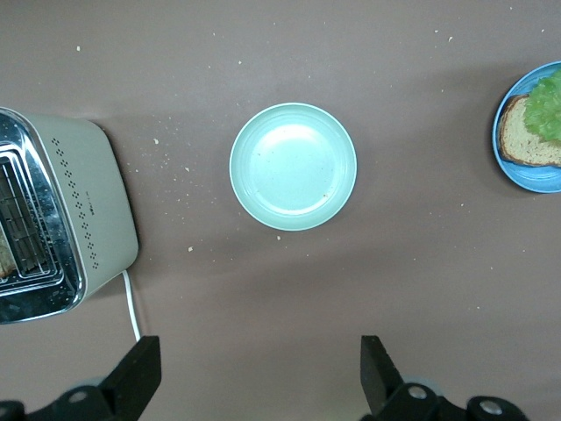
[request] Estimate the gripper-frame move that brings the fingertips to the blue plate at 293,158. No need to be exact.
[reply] right by 3 cm, up by 12 cm and forward by 39 cm
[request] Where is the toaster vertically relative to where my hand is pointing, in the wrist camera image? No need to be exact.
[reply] up by 1 cm
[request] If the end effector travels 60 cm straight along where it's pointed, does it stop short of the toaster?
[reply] no
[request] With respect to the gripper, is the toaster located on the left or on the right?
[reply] left
